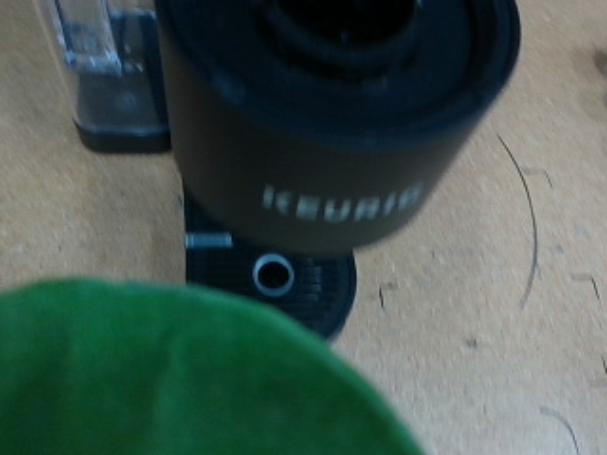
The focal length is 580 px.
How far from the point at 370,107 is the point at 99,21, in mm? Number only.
169
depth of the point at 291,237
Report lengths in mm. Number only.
214
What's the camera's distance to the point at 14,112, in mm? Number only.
458
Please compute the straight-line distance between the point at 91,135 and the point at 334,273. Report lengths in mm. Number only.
207
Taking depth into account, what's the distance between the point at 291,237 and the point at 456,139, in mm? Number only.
70
